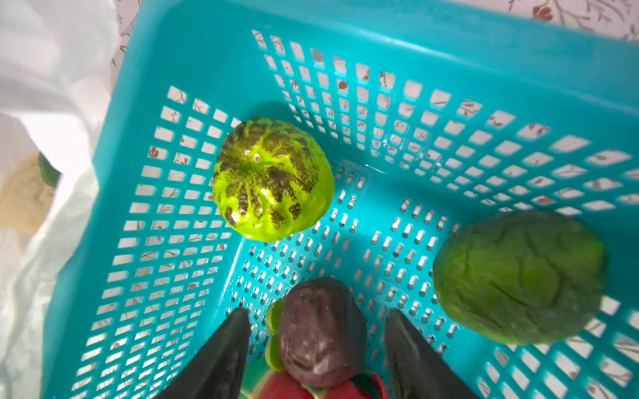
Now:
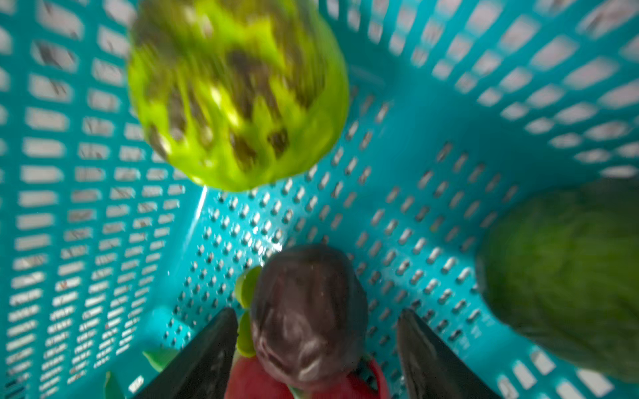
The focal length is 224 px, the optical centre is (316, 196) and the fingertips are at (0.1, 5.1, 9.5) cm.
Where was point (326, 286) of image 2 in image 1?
[330, 303]
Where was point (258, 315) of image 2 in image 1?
[284, 331]
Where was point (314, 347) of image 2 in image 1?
[324, 346]
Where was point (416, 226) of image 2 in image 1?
[396, 260]
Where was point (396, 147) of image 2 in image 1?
[376, 206]
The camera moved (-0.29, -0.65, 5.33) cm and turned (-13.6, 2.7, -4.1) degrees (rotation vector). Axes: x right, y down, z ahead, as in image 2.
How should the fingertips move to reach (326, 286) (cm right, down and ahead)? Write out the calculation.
Match in image 1: (330, 303)
Lens distortion: small
Without the rotation = (330, 303) rotated by (13.6, -2.7, 4.1) degrees = (313, 244)
Disparity in y = 244 - 286 = -42 px
Pixels from centre = 244 - 196 = 48 px
Depth = (focal length × move down - pixels from centre × move ahead) / disparity = (224 × (-0.65) - 48 × 5.33) / (-42) = (-145.6 - 255.84) / (-42) = -401.44 / (-42) = 9.6 cm
Right of the camera ≈ 0.4 cm
Down from the camera ≈ 3.6 cm
From the fingertips = (right, down, depth) - fingertips = (0.4, 3.6, 9.6) - (0.1, 5.1, 9.5) = (0.3, -1.5, 0.1) cm
Would the fingertips close on that exact spot? maybe
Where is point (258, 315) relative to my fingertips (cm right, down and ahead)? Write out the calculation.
Match in image 1: (284, 331)
Lens distortion: small
Without the rotation = (284, 331) rotated by (13.6, -2.7, 4.1) degrees = (270, 265)
Disparity in y = 265 - 315 = -50 px
Pixels from centre = 265 - 196 = 69 px
Depth = (focal length × move down - pixels from centre × move ahead) / disparity = (224 × (-0.65) - 69 × 5.33) / (-50) = (-145.6 - 367.77) / (-50) = -513.37 / (-50) = 10.3 cm
Right of the camera ≈ -2.7 cm
Down from the camera ≈ 5.1 cm
From the fingertips = (right, down, depth) - fingertips = (-2.7, 5.1, 10.3) - (0.1, 5.1, 9.5) = (-2.8, 0.0, 0.8) cm
Would the fingertips close on that exact spot? maybe
